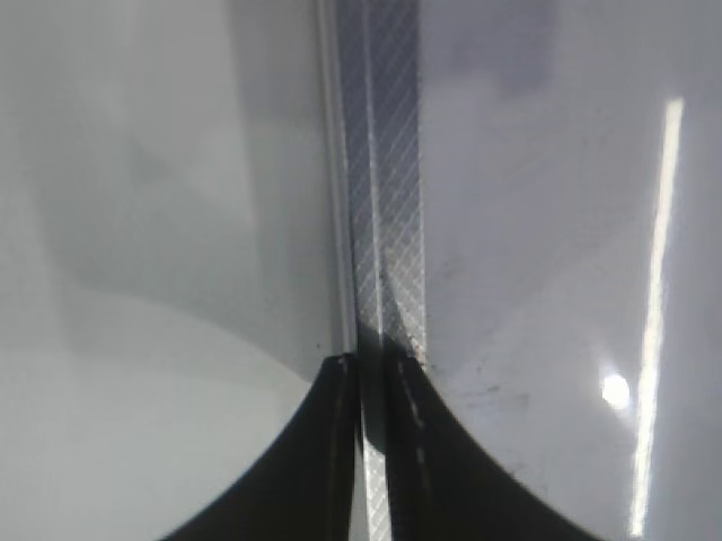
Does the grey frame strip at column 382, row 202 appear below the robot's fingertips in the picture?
no
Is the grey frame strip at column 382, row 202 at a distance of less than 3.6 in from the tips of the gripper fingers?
yes
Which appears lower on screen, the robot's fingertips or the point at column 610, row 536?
the point at column 610, row 536
